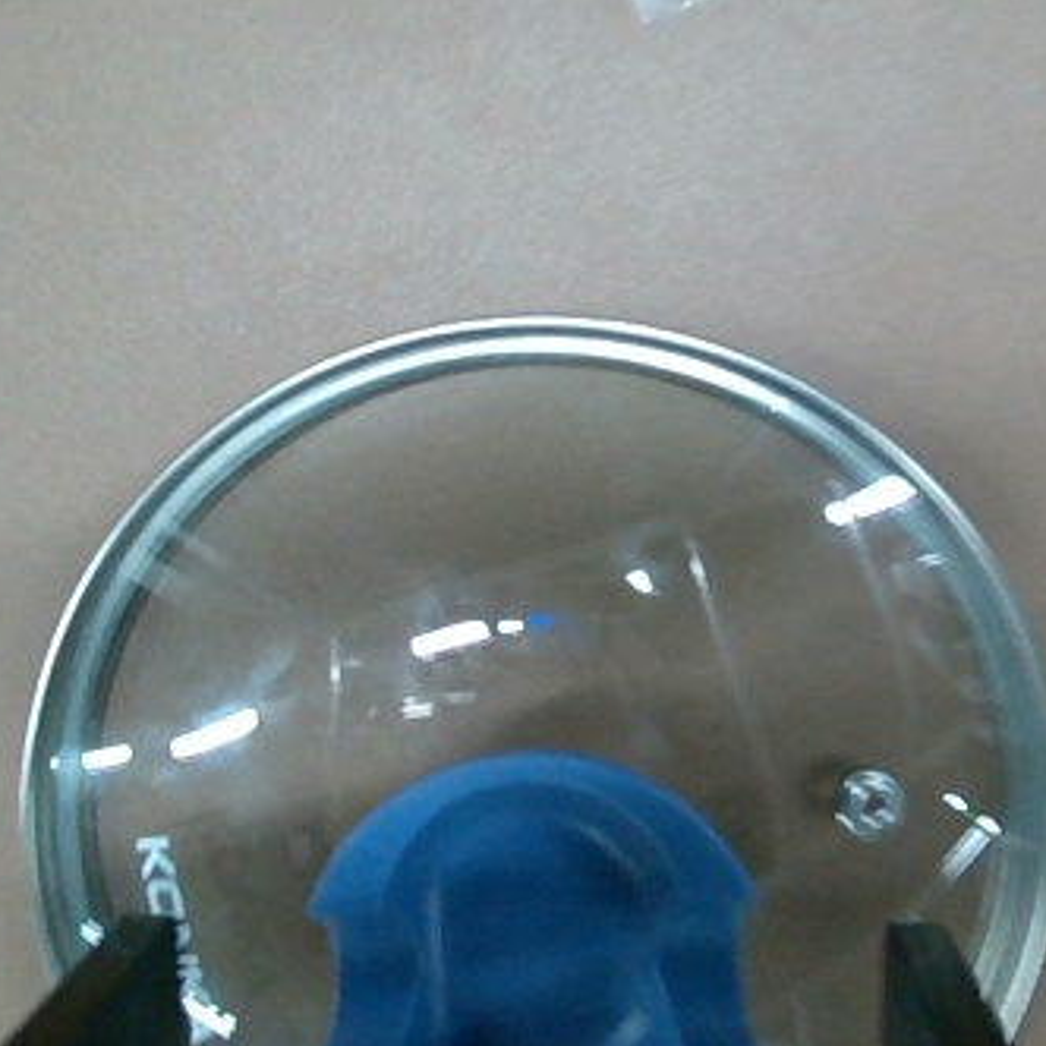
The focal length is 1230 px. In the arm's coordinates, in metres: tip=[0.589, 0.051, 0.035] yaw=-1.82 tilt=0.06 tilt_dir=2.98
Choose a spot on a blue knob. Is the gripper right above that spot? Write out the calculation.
Blue knob: at (537, 975)
Spot straight below the gripper: (538, 948)
Gap right in the picture: about 0.000 m
Gap up in the picture: about -0.002 m
Picture right, in the arm's axes = (cos(yaw), sin(yaw)) = (cos(-1.82), sin(-1.82)) = (-0.247, -0.969)
Picture up, in the arm's axes = (-sin(yaw), cos(yaw)) = (0.969, -0.247)
Move = gap right * picture right + gap up * picture up = 0.000 * (-0.247, -0.969) + (-0.002) * (0.969, -0.247) = (-0.002, 0.000) m
Goal = tip + move = (0.589, 0.051) + (-0.002, 0.000) = (0.587, 0.051) m
Distance to move = sqrt((-0.002)^2 + 0.000^2) = 0.002 m
Lined up (within 0.02 m)? 0.002 < 0.02, so yes
